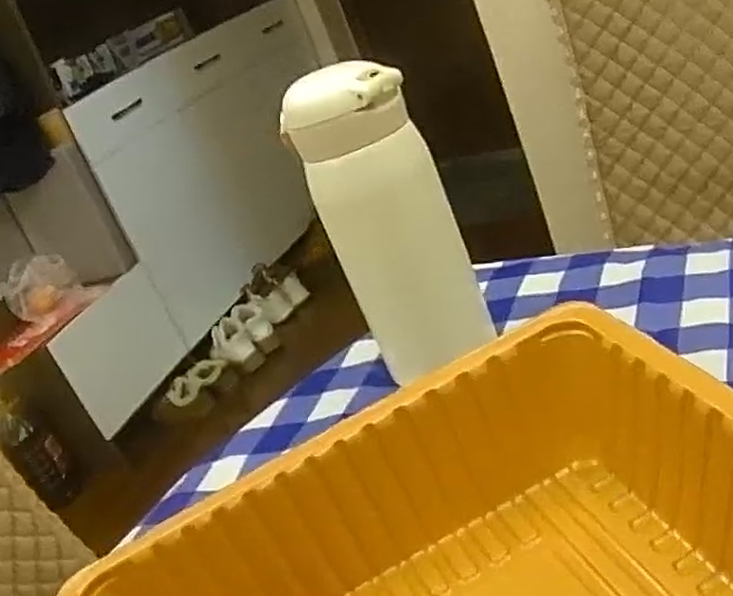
[INFO] the point at (161, 241) depth value: 2381 millimeters
[INFO] farthest of the point at (305, 268) and the point at (596, 20): the point at (305, 268)
[INFO] the point at (136, 311) distance from viewpoint: 2279 millimeters
[INFO] direct distance the point at (652, 107)–the point at (454, 534): 881 millimeters
